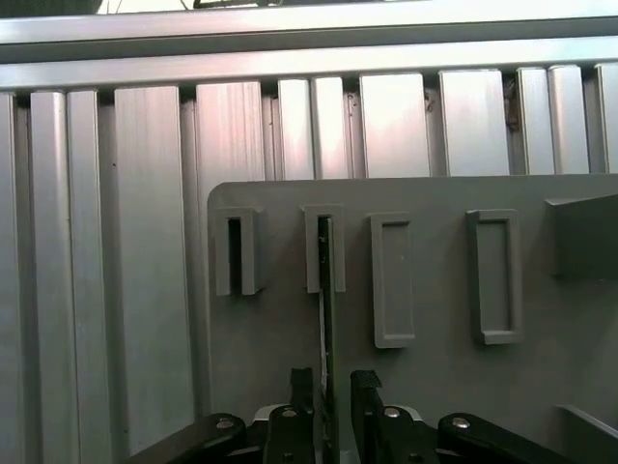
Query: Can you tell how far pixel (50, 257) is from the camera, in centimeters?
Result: 18.2 cm from the camera.
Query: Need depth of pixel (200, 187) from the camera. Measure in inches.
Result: Estimated at 7.3 in.
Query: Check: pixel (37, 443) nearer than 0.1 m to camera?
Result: no
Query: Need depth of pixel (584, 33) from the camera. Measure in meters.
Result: Close to 0.191 m.
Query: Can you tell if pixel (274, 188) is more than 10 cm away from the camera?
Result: yes
